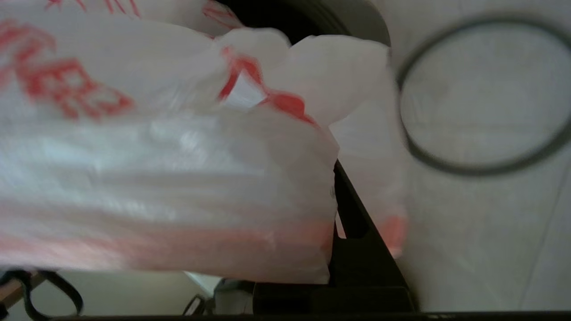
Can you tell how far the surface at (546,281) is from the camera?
The surface at (546,281) appears at a camera distance of 20.6 inches.
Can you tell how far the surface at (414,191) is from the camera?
The surface at (414,191) appears at a camera distance of 21.7 inches.
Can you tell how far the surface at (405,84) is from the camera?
The surface at (405,84) appears at a camera distance of 17.8 inches.
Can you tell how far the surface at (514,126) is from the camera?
The surface at (514,126) appears at a camera distance of 16.4 inches.
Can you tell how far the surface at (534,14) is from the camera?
The surface at (534,14) appears at a camera distance of 13.5 inches.
